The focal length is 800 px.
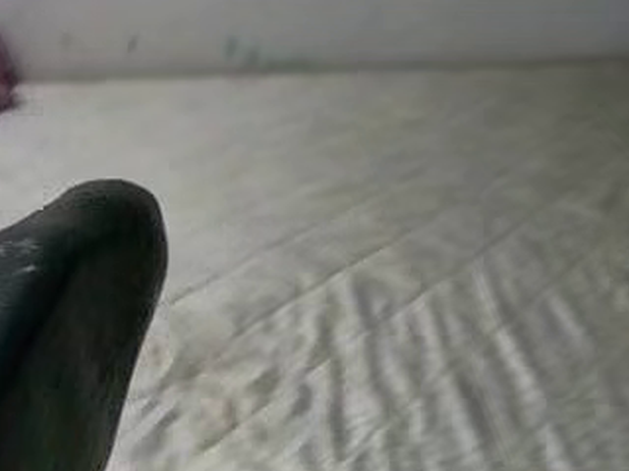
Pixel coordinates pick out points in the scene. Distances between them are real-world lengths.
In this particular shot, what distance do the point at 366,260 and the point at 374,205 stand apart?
0.436 ft

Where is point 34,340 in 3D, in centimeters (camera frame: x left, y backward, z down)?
(2.3, -6.9, 0.9)

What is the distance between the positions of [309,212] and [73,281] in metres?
0.912

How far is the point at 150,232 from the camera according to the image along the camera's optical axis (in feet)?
0.335

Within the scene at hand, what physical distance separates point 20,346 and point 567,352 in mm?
726

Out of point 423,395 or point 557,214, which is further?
point 557,214

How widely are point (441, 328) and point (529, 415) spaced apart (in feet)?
0.437

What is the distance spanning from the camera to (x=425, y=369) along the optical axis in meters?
0.719

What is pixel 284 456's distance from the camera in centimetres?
63.6

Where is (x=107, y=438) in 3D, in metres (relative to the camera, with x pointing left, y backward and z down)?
(0.022, -0.092, 0.022)

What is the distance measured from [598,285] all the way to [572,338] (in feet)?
0.342

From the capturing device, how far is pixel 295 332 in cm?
77.6

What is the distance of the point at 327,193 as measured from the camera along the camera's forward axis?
40.61 inches

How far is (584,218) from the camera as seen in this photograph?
0.960 metres

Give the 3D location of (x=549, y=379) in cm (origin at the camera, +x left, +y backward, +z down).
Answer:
(-20.6, -70.6, 12.6)

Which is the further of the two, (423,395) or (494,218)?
(494,218)

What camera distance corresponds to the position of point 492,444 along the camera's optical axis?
0.639 meters

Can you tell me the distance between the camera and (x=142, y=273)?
10.0cm

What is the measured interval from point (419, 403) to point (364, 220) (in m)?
0.324

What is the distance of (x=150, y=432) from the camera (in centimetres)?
66.4
